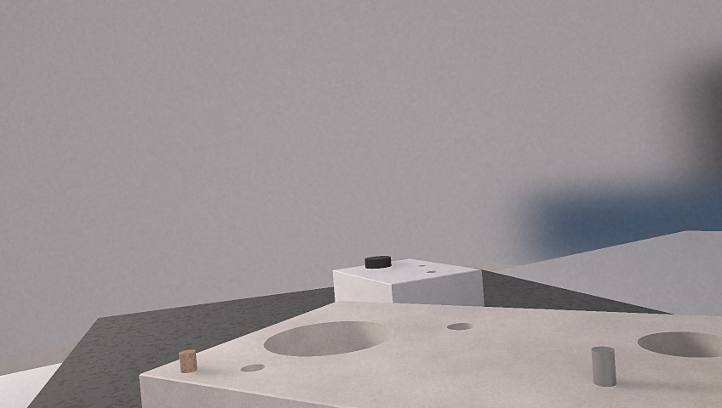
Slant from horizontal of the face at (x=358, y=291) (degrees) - 90°
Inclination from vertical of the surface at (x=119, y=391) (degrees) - 90°
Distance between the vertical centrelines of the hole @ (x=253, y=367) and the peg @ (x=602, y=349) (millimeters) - 113 millimeters
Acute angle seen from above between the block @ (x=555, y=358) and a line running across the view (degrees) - 32°
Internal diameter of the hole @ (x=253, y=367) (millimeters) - 8 millimeters
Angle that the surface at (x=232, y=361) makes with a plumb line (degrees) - 90°
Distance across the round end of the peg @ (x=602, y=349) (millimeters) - 6 millimeters
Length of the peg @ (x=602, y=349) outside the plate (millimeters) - 9 millimeters
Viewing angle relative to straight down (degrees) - 88°
